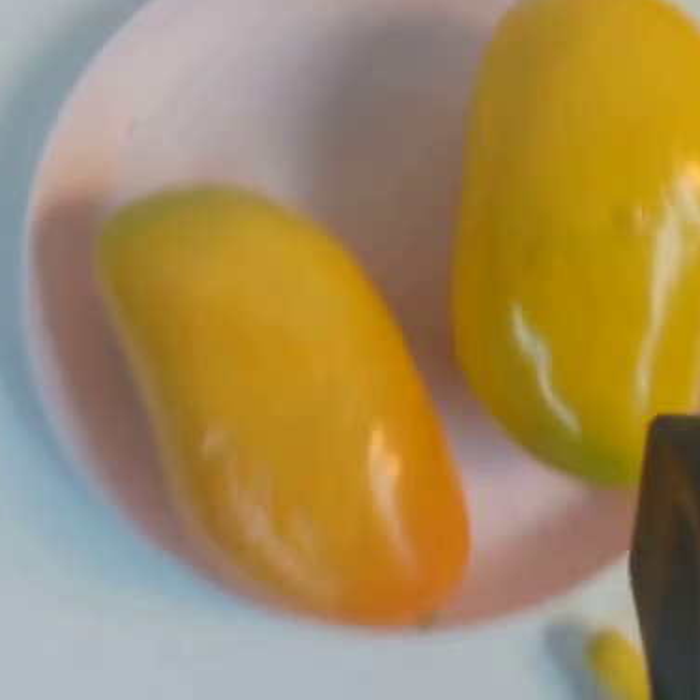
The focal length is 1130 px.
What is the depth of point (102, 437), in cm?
31.1
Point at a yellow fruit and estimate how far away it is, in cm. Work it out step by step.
Pixel: (302, 442)
Opposite edges: (209, 187), (366, 622)
Span in the image = sqrt((366 - 209)**2 + (622 - 187)**2) = 462 px
Actual span ~ 10.7 cm
Depth = focal length * actual span / span in the image = 1130 * 10.7 / 462 = 26.2 cm
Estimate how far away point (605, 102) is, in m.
0.230
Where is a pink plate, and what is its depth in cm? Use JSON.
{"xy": [302, 72], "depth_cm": 31.5}
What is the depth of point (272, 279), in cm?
25.7
